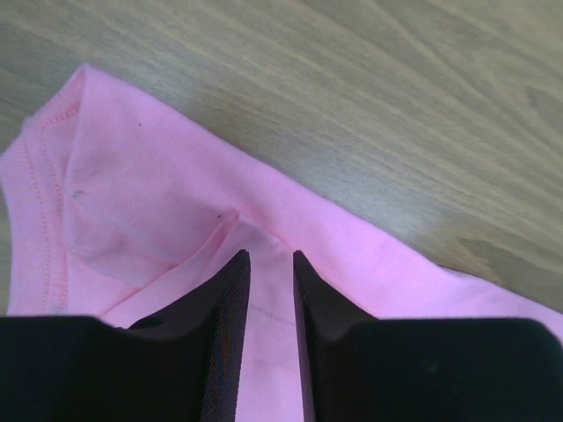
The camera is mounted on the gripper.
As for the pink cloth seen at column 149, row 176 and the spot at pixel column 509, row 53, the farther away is the spot at pixel column 509, row 53.
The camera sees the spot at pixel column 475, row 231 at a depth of 21.0 cm.
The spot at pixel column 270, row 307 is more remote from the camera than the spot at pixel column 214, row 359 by 10.4 cm.
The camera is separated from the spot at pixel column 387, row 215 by 19.2 cm.
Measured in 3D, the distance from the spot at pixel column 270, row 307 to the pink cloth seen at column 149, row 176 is 9.0 cm.
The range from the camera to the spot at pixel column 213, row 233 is 16.8 cm.
